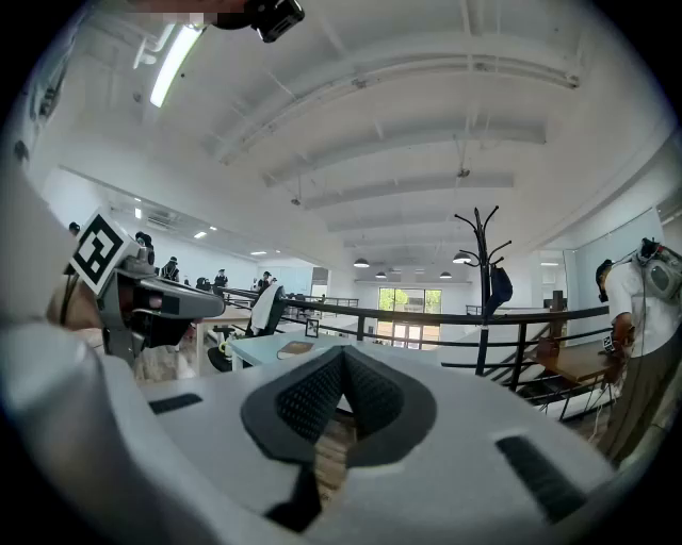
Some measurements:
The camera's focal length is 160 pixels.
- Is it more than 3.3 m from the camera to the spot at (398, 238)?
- Yes
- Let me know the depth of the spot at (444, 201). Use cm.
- About 362.6 cm
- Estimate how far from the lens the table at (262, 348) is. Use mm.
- About 862 mm
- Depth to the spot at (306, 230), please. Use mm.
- About 5127 mm
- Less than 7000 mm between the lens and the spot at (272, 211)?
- Yes
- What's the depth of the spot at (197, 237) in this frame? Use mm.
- About 4998 mm
